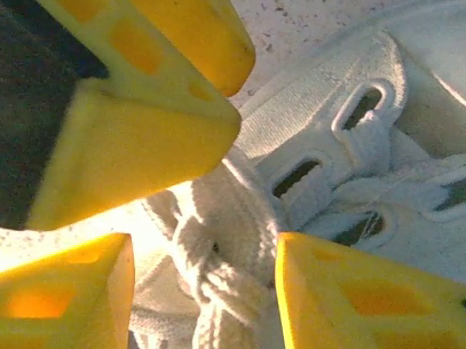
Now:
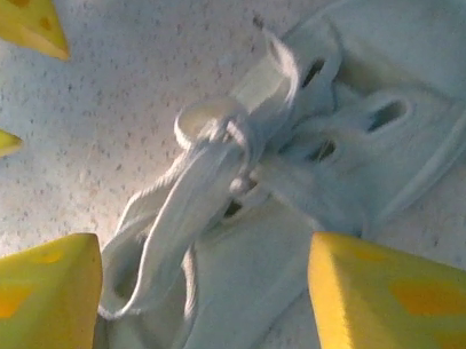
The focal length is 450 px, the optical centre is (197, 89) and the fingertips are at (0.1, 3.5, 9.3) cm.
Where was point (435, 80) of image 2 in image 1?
out of view
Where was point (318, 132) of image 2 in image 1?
[365, 201]
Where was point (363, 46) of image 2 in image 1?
[440, 85]
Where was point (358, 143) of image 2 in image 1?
[420, 225]
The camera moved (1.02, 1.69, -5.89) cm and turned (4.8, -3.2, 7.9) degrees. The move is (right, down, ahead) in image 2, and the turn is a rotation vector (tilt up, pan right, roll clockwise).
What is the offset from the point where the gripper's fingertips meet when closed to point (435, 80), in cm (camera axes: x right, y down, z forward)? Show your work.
Match in image 1: out of view, so can't triangulate
Estimated depth ≈ 17.1 cm
Right of the camera = (x - centre x) · depth / focal length = (435 - 197) · 17.1 / 450 = 9.0 cm
Down from the camera = (y - centre y) · depth / focal length = (80 - 89) · 17.1 / 450 = -0.3 cm
Offset = (right, down, depth) - fingertips = (9.0, -0.3, 17.1) - (0.1, 3.5, 9.3) = (8.9, -3.8, 7.8) cm
Between the fingers? no
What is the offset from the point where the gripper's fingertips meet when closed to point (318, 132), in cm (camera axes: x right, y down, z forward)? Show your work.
Match in image 1: (365, 201)
Lens distortion: small
With the camera's turn undone = (365, 201) rotated by (-4.8, 3.2, -7.9) degrees = (416, 218)
Parallax in x = 416 - 318 = 98 px
Pixels from centre = 416 - 197 = 219 px
Depth = (focal length · move right - pixels from centre · move ahead) / parallax = (450 · 1.02 - 219 · (-5.89)) / 98 = (459 - (-1289.91)) / 98 = 1748.91 / 98 = 17.8 cm
Right of the camera = (x - centre x) · depth / focal length = (318 - 197) · 17.8 / 450 = 4.8 cm
Down from the camera = (y - centre y) · depth / focal length = (132 - 89) · 17.8 / 450 = 1.7 cm
Offset = (right, down, depth) - fingertips = (4.8, 1.7, 17.8) - (0.1, 3.5, 9.3) = (4.7, -1.8, 8.5) cm
Between the fingers? no
